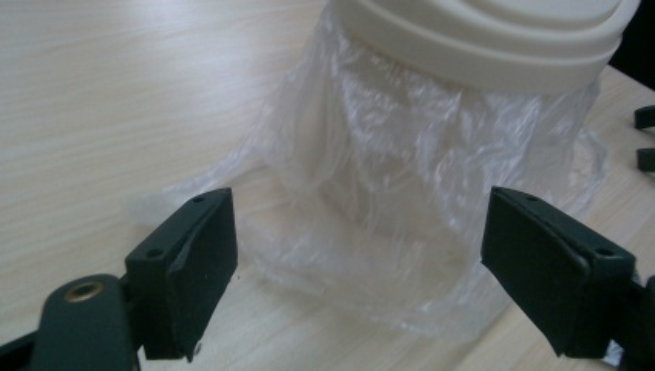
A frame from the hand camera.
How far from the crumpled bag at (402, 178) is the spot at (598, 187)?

~10.3 inches

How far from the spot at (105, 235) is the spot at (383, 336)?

~6.5 inches

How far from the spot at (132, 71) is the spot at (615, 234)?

~16.4 inches

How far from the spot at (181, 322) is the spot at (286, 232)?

~5.6 inches

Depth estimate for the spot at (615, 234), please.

~10.3 inches

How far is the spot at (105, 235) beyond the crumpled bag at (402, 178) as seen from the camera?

~1.8 inches

